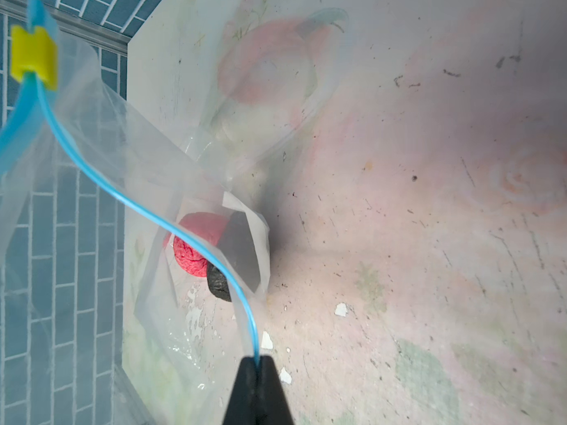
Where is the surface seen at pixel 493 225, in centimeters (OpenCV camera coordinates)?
(11.2, 0.6, 16.3)

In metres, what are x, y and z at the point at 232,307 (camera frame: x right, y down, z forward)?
(-0.061, 0.104, 0.318)

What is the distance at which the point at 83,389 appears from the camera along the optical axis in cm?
60.6

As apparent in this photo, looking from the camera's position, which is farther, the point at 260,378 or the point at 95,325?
the point at 95,325

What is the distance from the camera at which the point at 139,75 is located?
54.1 centimetres

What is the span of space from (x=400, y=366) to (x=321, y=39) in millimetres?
241

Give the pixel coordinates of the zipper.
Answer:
[117, 197]

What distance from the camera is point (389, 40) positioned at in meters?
0.201

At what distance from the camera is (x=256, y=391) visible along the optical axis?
7.6 cm

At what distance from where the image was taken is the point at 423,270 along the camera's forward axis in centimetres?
18.6

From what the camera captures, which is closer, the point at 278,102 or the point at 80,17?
the point at 278,102

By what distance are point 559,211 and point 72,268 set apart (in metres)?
0.765

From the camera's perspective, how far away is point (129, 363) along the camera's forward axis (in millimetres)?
590

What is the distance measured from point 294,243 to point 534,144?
0.166 metres

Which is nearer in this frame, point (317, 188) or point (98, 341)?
point (317, 188)

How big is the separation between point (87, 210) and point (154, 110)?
0.305 metres

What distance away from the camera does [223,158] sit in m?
0.333

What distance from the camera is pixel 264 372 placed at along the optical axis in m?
0.084
